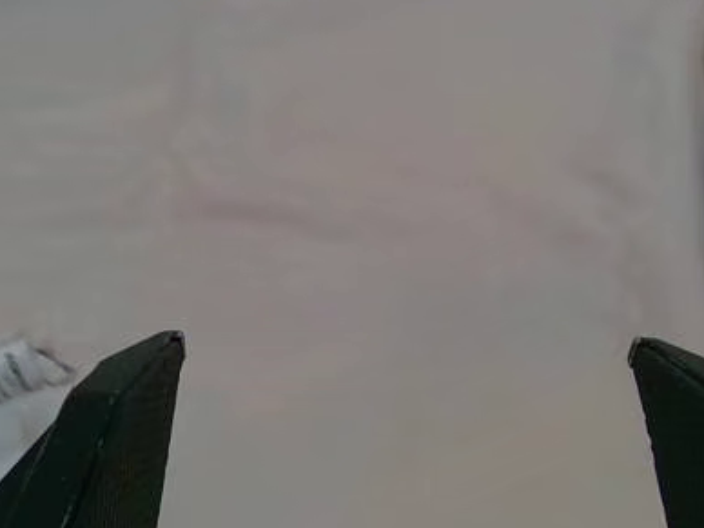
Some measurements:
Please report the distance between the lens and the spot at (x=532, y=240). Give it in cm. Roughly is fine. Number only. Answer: 33
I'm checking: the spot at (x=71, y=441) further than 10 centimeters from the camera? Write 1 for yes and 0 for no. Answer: 0
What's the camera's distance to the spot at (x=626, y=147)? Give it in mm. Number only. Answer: 374
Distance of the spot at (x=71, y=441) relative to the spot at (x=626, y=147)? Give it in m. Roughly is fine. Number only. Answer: 0.35
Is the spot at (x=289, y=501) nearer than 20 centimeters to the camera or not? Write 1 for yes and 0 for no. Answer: 0
